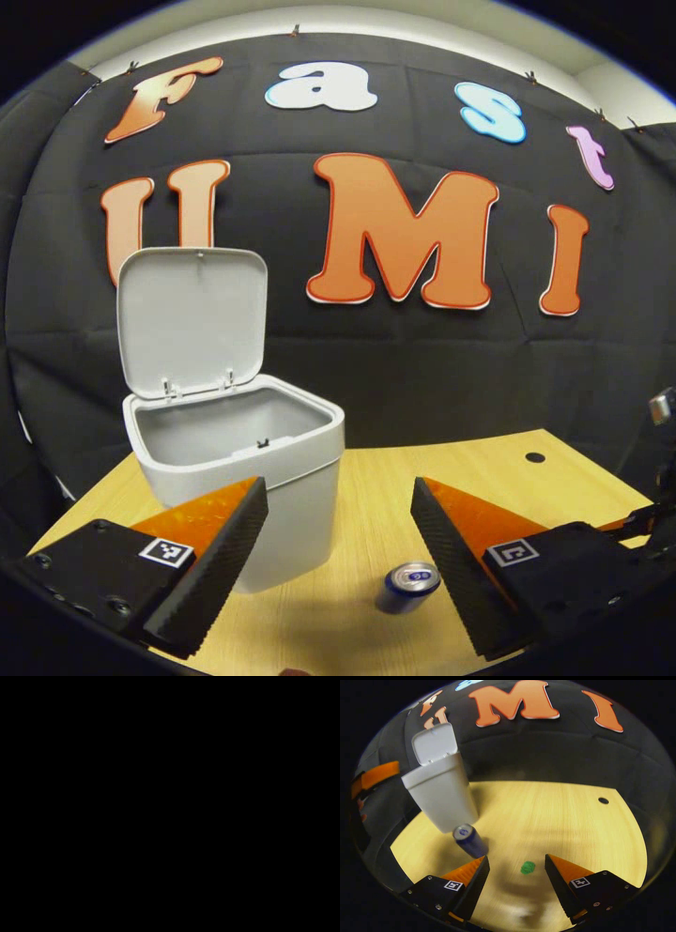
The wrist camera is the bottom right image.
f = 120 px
Input: Work out how far the small green paper ball at (527, 867) is from the camera's viewpoint. Use centimetres. No need to be exact. Just the number.
Output: 23
Input: depth check: the can at (469, 840) beyond the bin at (441, 792)? (Y/N)
Output: N
Input: Next: the surface at (528, 812) or the surface at (496, 752), which is closer to the camera?
Output: surface at (528, 812)
Input: Could you work out the distance between the small green paper ball at (527, 867) and the can at (469, 840) in centimetres? No need to be exact. Just the number.
Output: 16
Input: is the surface at (443, 839) nearer to camera compared to the surface at (504, 802)
(Y/N)
Output: Y
Input: Can you measure the bin at (441, 792) to the surface at (496, 752) in centimetres? No need to be exact. Just the number.
Output: 39
Input: How far is the surface at (561, 878) from me, looking through this camera in centimetres? No need to be exact. Just the number.
Output: 8
